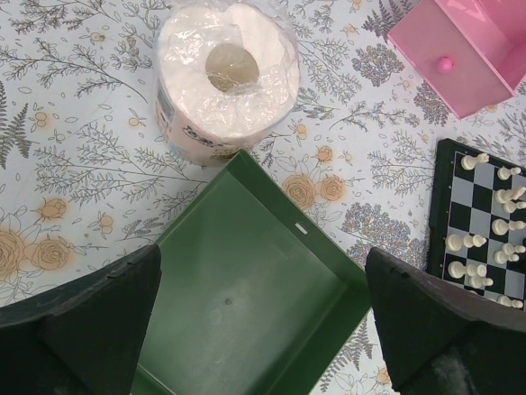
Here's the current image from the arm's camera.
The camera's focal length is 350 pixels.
**Give the along-axis distance from the fingertip plane to the toilet roll. No need to be exact.**
Around 16 centimeters to go.

**The toilet roll, relative to the gripper: left side or right side?**
I'm going with left.

**State the lateral offset of the board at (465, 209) with respect to the gripper tips. No need to be exact.**
That's 24 centimeters to the right.

**Please estimate how far the green tray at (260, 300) lies ahead of the gripper tips along its pointing axis. No need to be exact.**
7 centimeters along the approach axis.

**fingertips to the board, forward component along the approach axis only? No need to be exact.**
Approx. 19 centimeters.

